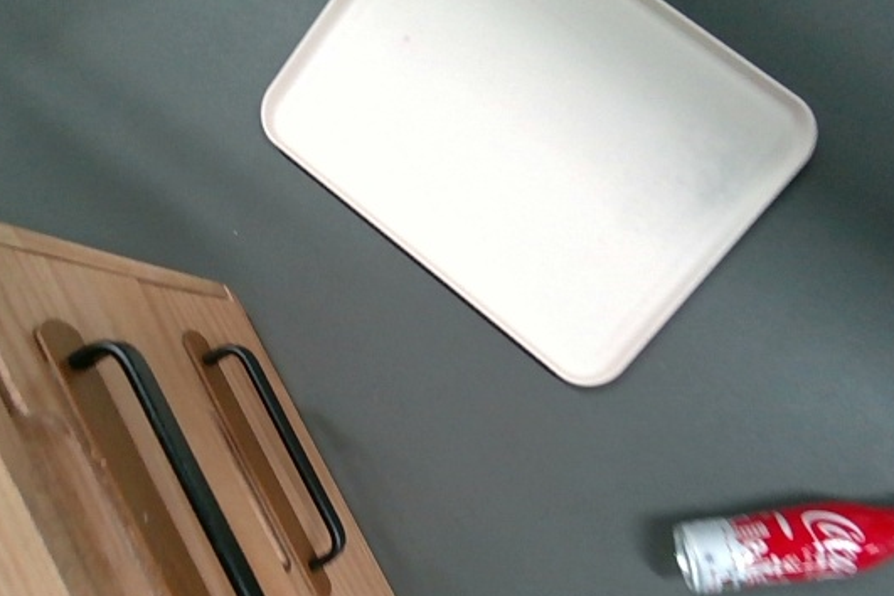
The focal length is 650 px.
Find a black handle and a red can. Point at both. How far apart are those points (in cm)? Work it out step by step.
Black handle: at (199, 492), depth: about 31.0 cm
Red can: at (820, 541), depth: about 45.2 cm
Offset across the image: about 39.9 cm
Depth offset = 45.2 - 31.0 = 14.2 cm
Straight-line distance = sqrt(offset across the image^2 + depth offset^2) = sqrt(39.9^2 + 14.2^2) = 42.4 cm
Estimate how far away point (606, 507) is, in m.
0.530
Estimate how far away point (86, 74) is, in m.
0.599
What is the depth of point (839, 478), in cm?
49.2
